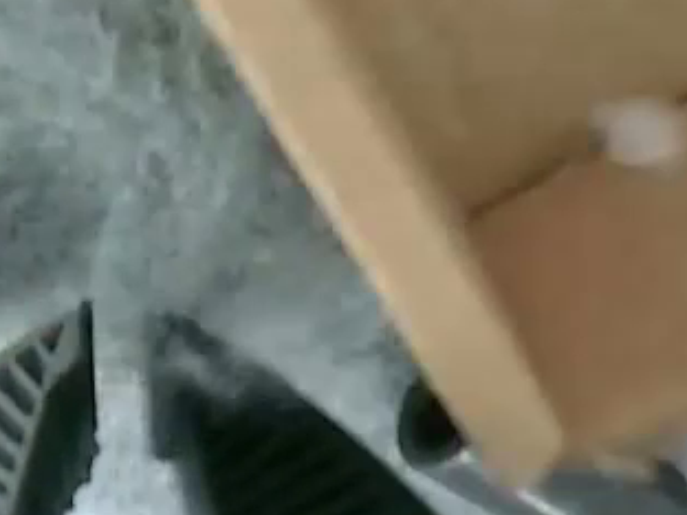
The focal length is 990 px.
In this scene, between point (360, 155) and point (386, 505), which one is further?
point (386, 505)

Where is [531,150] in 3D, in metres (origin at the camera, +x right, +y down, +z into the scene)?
(0.020, -0.012, 0.111)

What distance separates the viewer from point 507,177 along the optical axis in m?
0.113

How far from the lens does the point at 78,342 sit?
0.365ft

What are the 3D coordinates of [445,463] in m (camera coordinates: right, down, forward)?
(0.012, 0.024, 0.122)

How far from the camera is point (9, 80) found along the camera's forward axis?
0.107 m

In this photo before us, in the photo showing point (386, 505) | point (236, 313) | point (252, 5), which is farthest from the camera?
point (236, 313)

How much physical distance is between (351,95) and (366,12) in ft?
0.123

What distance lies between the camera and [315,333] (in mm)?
127

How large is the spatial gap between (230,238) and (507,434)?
48 mm

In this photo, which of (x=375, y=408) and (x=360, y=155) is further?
(x=375, y=408)

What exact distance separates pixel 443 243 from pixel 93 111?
0.175 ft

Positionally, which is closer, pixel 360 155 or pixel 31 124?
pixel 360 155

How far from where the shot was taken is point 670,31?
0.351 feet

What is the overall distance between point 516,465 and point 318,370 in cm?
4.9

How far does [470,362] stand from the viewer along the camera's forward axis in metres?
0.079

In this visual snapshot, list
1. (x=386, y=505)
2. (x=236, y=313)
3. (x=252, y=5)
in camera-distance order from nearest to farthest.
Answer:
(x=252, y=5) < (x=386, y=505) < (x=236, y=313)

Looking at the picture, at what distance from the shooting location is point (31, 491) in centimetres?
9.5

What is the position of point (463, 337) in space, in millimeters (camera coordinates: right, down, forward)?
(9, 6, 77)

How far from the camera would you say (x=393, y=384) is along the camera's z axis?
131 mm

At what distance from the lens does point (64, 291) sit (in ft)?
0.395

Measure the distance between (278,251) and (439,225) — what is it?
0.049 metres

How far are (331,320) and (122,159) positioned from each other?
0.109 feet
